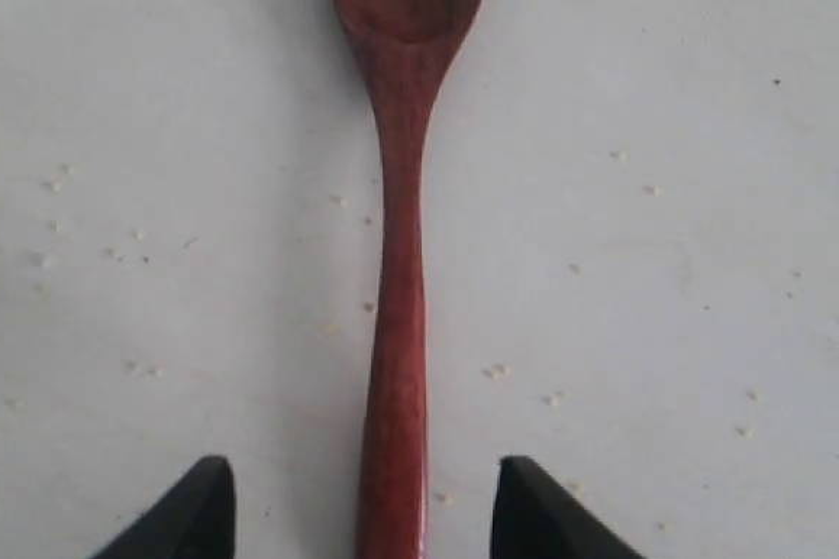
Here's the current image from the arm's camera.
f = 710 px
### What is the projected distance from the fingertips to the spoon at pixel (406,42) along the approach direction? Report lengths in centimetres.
8.6 centimetres from the fingertips.

